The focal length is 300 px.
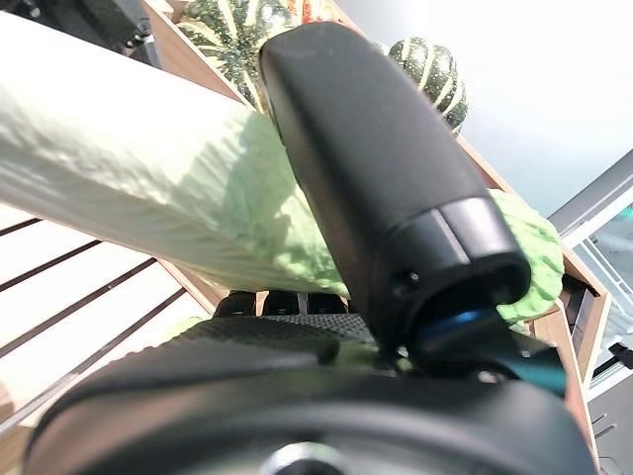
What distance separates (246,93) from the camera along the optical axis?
416 millimetres

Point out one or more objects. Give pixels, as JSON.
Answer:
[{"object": "pale green leaves", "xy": [130, 198]}]

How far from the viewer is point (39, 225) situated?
0.439 meters

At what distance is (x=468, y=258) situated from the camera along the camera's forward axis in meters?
0.050

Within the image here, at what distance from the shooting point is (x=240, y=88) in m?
0.414

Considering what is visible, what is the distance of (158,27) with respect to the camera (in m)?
0.398

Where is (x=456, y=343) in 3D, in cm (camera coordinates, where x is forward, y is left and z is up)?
(5.6, -2.7, -2.1)

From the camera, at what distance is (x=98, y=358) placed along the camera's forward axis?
0.397 meters

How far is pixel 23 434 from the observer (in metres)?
0.322

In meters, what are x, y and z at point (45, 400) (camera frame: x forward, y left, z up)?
(0.348, 0.314, -0.201)

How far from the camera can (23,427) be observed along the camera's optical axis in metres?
0.325
